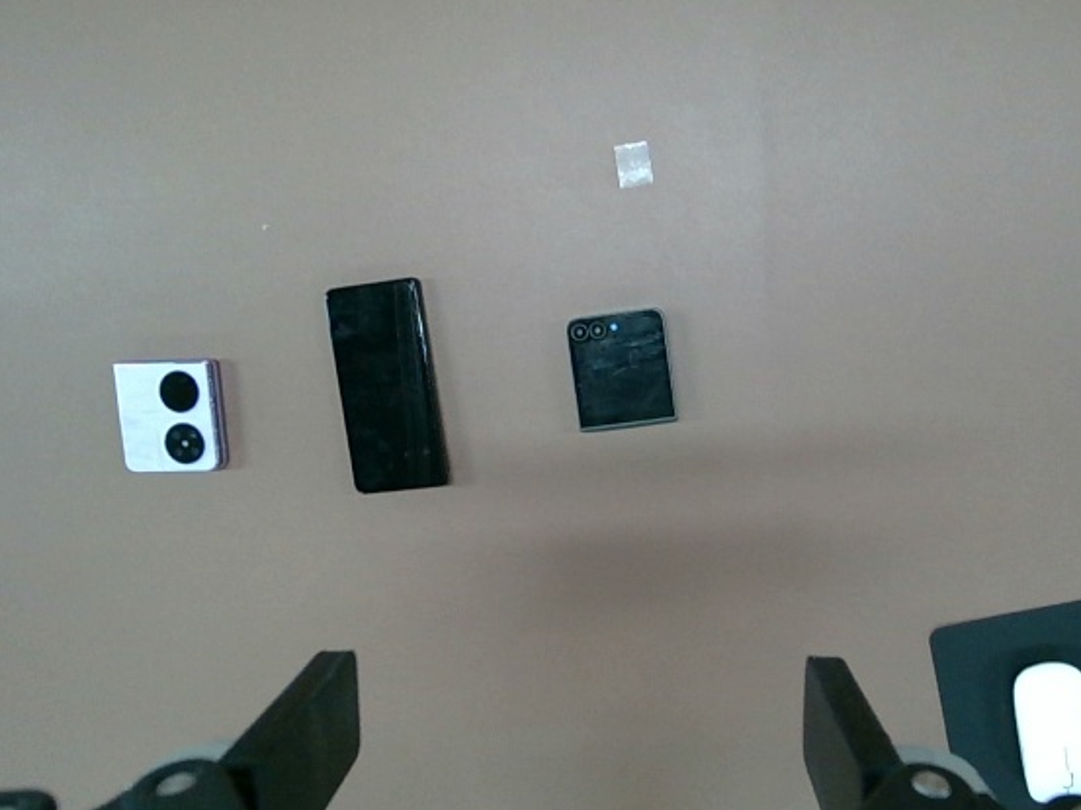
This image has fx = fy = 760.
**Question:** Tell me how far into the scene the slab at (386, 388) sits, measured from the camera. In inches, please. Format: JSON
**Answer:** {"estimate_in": 22.2}

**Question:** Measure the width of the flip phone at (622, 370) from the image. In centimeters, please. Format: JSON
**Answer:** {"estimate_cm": 7.2}

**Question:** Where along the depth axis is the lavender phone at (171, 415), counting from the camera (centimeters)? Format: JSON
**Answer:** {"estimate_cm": 57.2}

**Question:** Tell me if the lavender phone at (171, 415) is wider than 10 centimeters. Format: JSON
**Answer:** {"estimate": false}

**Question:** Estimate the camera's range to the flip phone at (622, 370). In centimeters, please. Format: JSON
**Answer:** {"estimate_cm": 55.5}

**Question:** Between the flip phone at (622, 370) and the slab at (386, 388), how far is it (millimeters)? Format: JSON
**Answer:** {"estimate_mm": 177}

